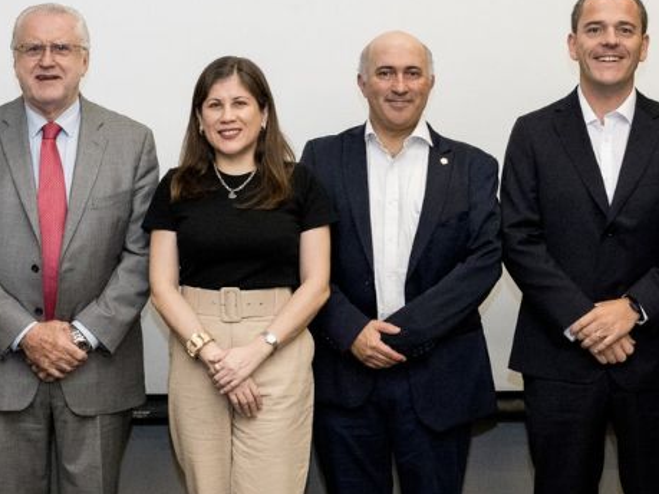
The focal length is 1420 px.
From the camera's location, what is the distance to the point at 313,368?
351cm

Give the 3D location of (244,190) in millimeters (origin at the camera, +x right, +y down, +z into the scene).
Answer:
(-197, -131, 3287)

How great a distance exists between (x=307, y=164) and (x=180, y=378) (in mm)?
656

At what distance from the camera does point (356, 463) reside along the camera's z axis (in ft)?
11.5

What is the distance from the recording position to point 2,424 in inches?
133

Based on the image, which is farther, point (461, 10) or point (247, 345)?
point (461, 10)

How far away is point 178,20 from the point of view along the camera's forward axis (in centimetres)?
417

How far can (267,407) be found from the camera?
3.22 metres

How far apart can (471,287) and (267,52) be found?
45.2 inches

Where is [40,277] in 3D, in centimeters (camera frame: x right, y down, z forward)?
(-69, 7, 337)

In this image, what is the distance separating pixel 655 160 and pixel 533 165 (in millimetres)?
281

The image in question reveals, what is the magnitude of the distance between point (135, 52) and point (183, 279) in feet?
3.51

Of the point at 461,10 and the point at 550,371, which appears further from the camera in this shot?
the point at 461,10

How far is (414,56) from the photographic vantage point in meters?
3.41

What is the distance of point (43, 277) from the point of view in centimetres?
337

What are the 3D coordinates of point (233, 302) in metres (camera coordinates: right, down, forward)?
(-0.22, 0.13, 3.24)

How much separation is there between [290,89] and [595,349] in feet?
4.30

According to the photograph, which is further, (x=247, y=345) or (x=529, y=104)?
(x=529, y=104)

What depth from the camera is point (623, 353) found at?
3.40m

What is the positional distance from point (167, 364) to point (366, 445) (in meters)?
1.00

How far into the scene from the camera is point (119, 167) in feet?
11.3
